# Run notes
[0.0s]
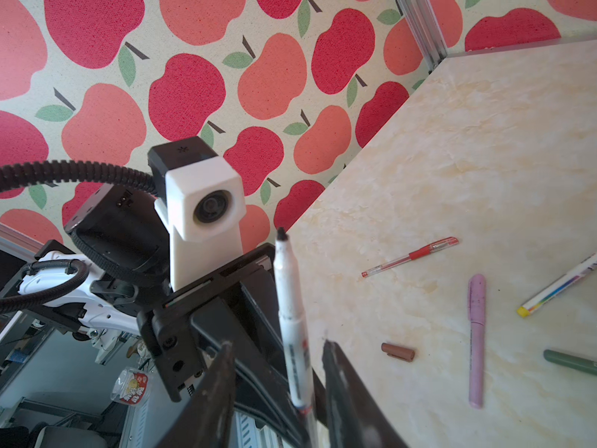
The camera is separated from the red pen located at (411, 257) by 0.412 m.
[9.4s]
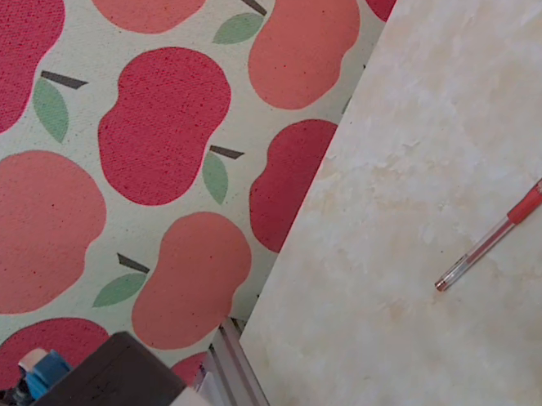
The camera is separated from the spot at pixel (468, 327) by 0.414 m.
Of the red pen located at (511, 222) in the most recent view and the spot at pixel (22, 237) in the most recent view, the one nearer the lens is the red pen located at (511, 222) in the most recent view.
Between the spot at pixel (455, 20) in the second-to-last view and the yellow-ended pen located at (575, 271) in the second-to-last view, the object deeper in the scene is the spot at pixel (455, 20) in the second-to-last view.
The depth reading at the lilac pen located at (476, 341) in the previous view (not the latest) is 0.306 m.
